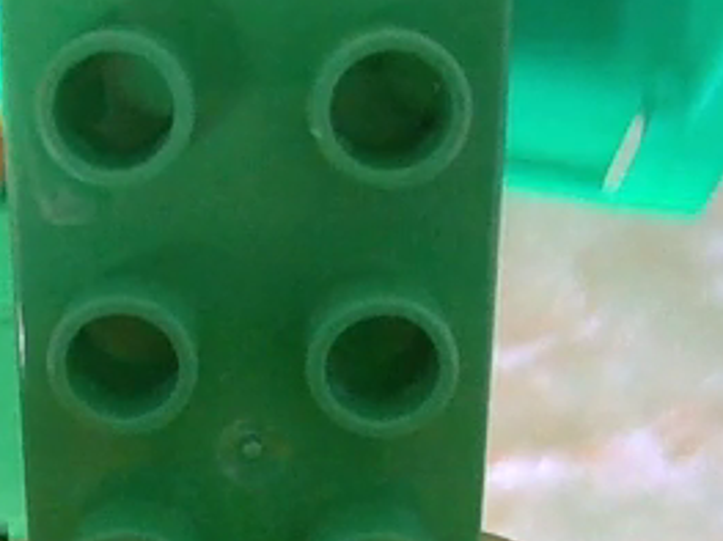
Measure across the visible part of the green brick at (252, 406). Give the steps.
Real span ≈ 3.1 cm
Opposite edges: (26, 406), (485, 406)
Span in pixels = 485 - 26 = 459 px
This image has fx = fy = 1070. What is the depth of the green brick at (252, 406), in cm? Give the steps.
Distance from the camera = focal length * real span / span in pixels = 1070 * 3.1 / 459 = 7.2 cm
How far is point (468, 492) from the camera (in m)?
0.073
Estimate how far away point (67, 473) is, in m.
0.073
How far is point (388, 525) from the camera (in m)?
0.071
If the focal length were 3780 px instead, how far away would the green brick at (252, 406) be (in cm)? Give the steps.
Distance from the camera = focal length * real span / span in pixels = 3780 * 3.1 / 459 = 25.5 cm
